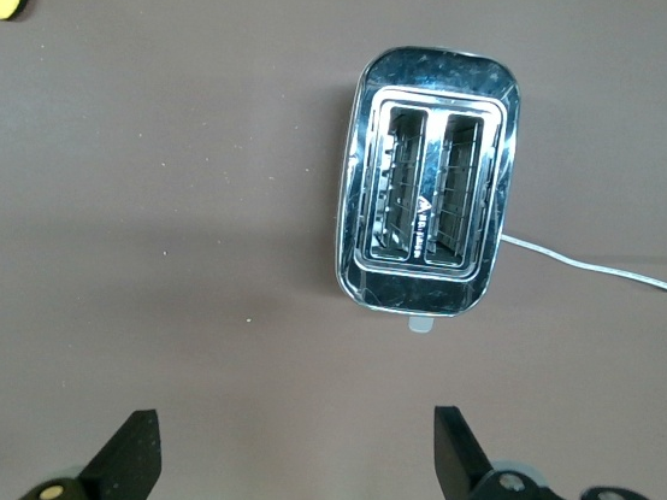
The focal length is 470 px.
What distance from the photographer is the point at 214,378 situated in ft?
2.131

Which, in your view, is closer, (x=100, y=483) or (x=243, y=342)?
(x=100, y=483)

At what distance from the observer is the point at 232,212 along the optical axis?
0.610 meters

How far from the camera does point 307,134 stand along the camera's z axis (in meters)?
0.593

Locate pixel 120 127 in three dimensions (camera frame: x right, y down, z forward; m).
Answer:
(-0.272, -0.157, 0.589)

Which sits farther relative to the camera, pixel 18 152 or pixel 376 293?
pixel 18 152

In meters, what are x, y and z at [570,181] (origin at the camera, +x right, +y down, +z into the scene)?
(0.308, -0.089, 0.605)

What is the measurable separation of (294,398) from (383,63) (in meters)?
0.458

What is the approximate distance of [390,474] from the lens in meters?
0.677

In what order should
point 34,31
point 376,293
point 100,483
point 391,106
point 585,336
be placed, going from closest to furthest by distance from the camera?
point 100,483, point 391,106, point 376,293, point 34,31, point 585,336

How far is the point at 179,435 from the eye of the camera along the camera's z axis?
2.176 ft

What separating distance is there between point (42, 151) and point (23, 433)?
403 millimetres

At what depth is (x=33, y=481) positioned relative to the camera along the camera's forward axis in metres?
0.674

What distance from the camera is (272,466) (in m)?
0.674

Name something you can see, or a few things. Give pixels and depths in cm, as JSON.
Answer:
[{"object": "toaster", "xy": [429, 215], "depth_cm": 43.2}]

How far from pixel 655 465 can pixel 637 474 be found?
0.028 metres

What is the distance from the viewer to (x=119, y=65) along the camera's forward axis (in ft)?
1.890

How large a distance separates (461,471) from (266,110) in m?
0.538
